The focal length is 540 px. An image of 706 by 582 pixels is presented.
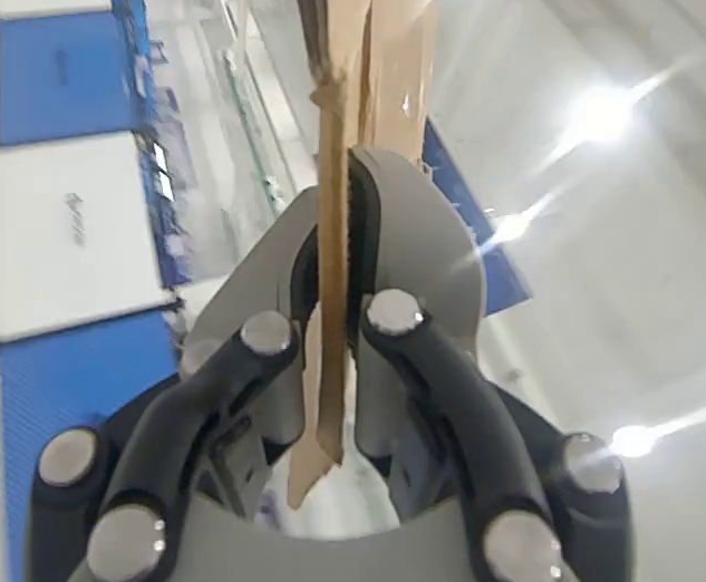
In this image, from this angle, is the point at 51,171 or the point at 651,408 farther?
the point at 651,408

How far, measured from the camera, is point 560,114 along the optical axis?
13.783 feet

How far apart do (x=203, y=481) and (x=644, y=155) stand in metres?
4.338

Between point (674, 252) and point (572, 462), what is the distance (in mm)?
4289

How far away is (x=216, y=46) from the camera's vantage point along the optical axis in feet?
18.925

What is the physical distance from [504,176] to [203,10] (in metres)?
3.945

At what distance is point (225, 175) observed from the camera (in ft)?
17.203

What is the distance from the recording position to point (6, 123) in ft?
11.562

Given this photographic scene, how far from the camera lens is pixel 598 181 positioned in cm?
409.7

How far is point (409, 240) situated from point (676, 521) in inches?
192.30

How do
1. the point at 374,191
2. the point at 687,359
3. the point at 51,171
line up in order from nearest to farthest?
1. the point at 374,191
2. the point at 51,171
3. the point at 687,359

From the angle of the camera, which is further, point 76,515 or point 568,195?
point 568,195

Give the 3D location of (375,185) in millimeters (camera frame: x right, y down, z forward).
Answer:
(6, -21, 103)

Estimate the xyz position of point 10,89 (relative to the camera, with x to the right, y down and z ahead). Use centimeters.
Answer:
(-254.9, -147.9, 361.0)

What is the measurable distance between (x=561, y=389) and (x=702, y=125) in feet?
7.627

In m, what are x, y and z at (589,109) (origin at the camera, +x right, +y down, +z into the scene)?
(1.827, -1.368, 3.977)

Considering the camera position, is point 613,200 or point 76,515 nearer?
point 76,515

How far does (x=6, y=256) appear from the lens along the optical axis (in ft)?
10.687

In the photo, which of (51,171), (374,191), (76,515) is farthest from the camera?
(51,171)

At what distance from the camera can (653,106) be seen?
3.603 meters

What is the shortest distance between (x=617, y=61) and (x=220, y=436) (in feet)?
14.624

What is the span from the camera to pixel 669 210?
3.707 meters

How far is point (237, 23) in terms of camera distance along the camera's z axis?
232.97 inches
